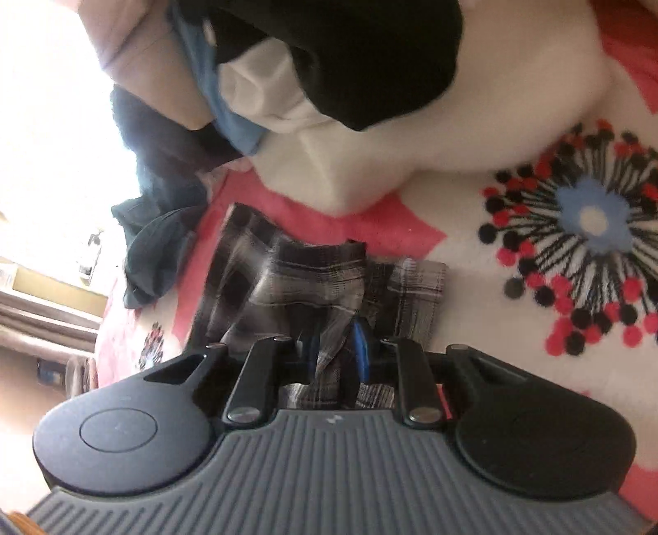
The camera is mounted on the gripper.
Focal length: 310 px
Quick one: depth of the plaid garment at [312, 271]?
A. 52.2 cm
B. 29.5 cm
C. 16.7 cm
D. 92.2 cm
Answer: C
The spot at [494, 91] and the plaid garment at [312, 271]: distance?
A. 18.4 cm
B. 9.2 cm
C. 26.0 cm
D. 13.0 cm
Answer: D
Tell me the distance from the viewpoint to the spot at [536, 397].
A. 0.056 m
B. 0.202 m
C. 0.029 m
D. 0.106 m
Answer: A
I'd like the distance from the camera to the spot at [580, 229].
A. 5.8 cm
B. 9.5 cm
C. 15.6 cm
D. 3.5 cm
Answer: B
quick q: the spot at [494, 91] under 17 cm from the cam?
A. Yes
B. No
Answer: A
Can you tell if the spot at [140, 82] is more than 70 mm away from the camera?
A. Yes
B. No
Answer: A
